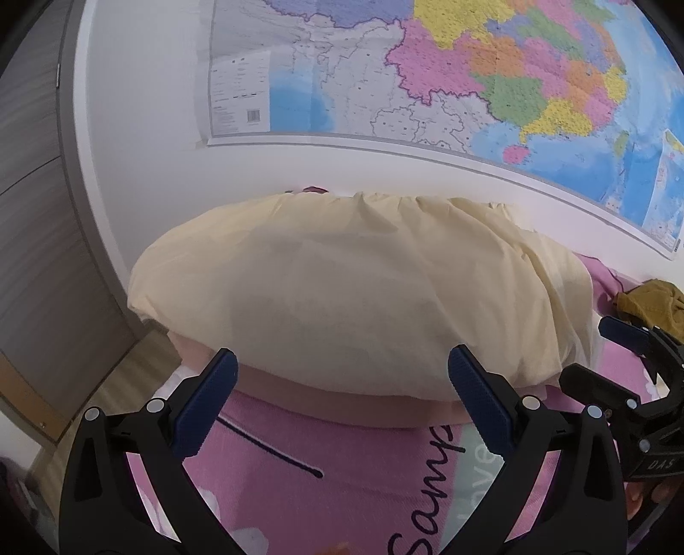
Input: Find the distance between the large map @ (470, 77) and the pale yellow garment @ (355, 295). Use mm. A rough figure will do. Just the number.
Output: 300
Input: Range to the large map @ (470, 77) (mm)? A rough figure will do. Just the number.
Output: 221
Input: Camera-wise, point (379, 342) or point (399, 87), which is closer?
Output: point (379, 342)
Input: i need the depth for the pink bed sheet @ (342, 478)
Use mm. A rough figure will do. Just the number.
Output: 144
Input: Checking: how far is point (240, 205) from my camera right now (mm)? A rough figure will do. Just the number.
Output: 330
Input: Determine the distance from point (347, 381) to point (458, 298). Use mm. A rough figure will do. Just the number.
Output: 82
